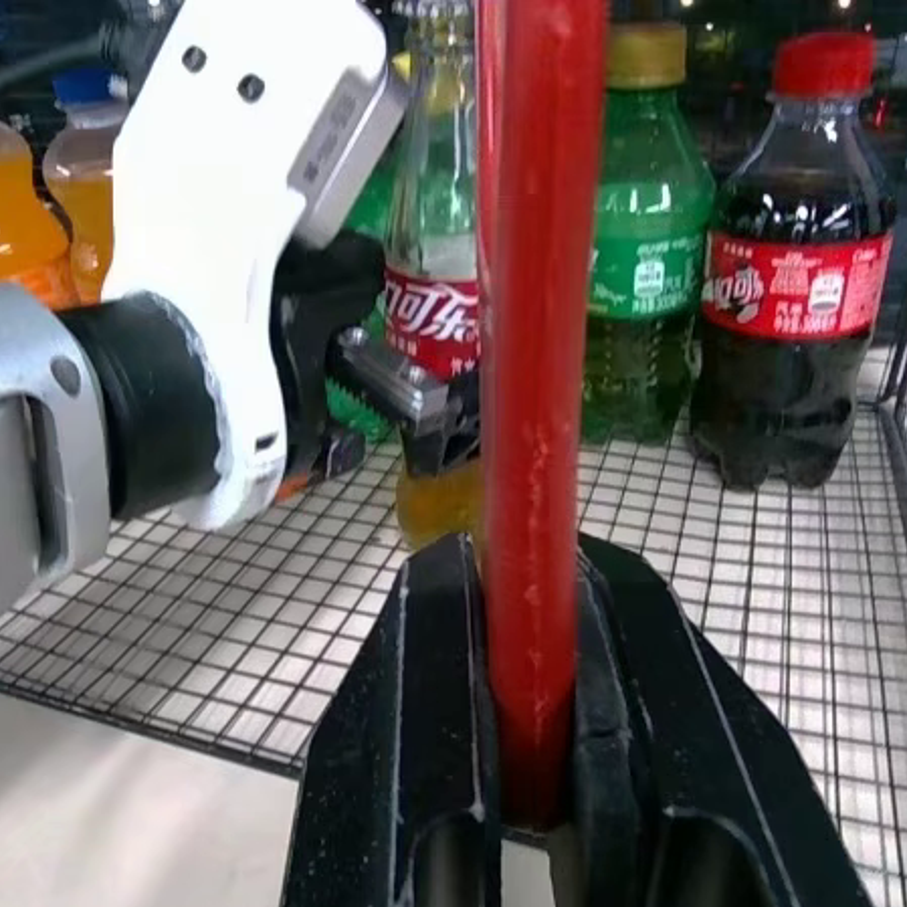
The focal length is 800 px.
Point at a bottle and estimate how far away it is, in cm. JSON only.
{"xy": [796, 257], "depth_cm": 26.2}
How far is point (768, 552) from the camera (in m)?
0.288
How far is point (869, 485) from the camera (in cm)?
31.9
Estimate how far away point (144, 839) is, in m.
0.208
